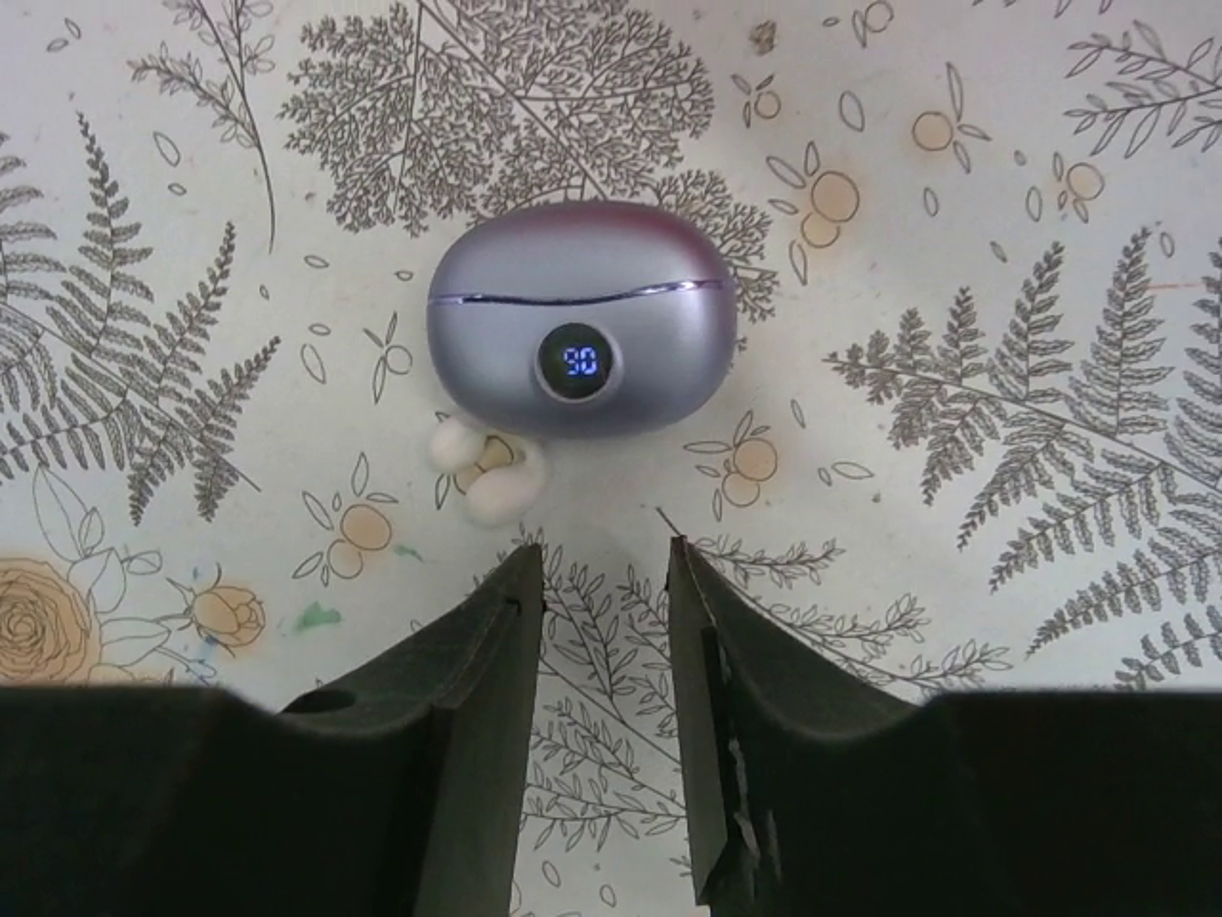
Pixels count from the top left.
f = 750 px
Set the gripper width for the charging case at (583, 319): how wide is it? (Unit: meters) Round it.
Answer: 0.06 meters wide.
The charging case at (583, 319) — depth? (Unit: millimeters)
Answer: 143 millimeters.
